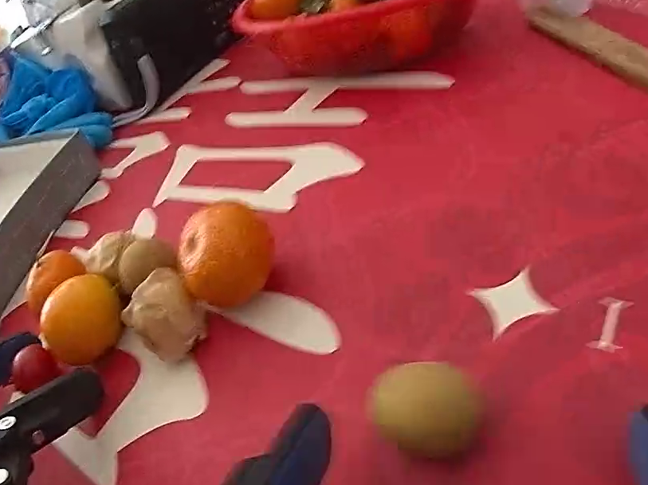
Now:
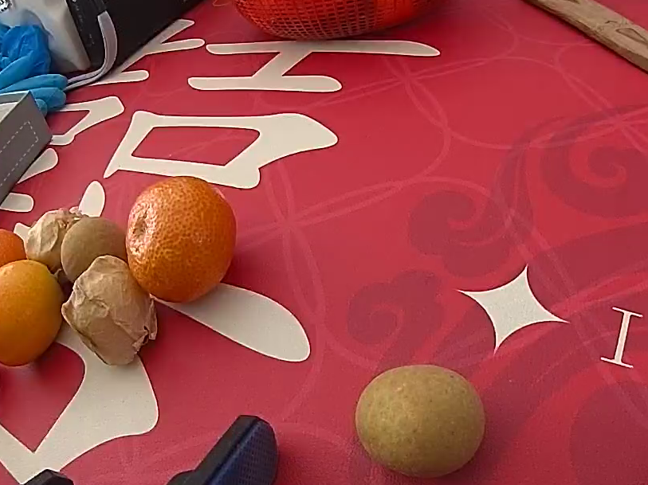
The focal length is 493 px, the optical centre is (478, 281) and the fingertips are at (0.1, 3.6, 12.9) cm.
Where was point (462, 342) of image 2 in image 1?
[469, 332]
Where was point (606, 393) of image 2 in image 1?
[593, 373]
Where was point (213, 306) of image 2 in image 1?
[255, 309]
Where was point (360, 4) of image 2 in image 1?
[378, 42]
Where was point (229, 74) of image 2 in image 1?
[264, 110]
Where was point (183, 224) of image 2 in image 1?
[228, 240]
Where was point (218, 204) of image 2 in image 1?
[258, 224]
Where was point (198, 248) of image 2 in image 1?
[241, 261]
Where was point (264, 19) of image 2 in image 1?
[292, 59]
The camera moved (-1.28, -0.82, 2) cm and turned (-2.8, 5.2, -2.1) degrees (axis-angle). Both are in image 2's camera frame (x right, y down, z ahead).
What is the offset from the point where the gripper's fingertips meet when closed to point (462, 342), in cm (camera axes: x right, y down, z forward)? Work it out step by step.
Same point in image 1: (469, 332)
Lens distortion: small
With the camera's turn undone = (469, 332) rotated by (2.8, -5.2, 2.1) degrees = (423, 307)
Parallax in x = 423 - 462 = -39 px
Pixels from centre = 423 - 478 = -55 px
Depth = (focal length * move right - pixels from centre * move ahead) / parallax = (493 * (-1.28) - (-55) * 2) / (-39) = (-631.04 - (-110)) / (-39) = -521.04 / (-39) = 13.4 cm
Right of the camera = (x - centre x) * depth / focal length = (462 - 478) * 13.4 / 493 = -0.4 cm
Down from the camera = (y - centre y) * depth / focal length = (342 - 281) * 13.4 / 493 = 1.7 cm
Offset = (right, down, depth) - fingertips = (-0.4, 1.7, 13.4) - (0.1, 3.6, 12.9) = (-0.5, -1.9, 0.5) cm
Between the fingers? no
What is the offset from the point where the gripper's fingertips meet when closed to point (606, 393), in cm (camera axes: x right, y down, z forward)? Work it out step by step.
Same point in image 1: (593, 373)
Lens distortion: small
With the camera's turn undone = (593, 373) rotated by (2.8, -5.2, 2.1) degrees = (543, 350)
Parallax in x = 543 - 606 = -63 px
Pixels from centre = 543 - 478 = 65 px
Depth = (focal length * move right - pixels from centre * move ahead) / parallax = (493 * (-1.28) - 65 * 2) / (-63) = (-631.04 - 130) / (-63) = -761.04 / (-63) = 12.1 cm
Right of the camera: about 3.3 cm
Down from the camera: about 2.9 cm
Offset = (right, down, depth) - fingertips = (3.3, 2.9, 12.1) - (0.1, 3.6, 12.9) = (3.2, -0.7, -0.8) cm
Between the fingers? maybe
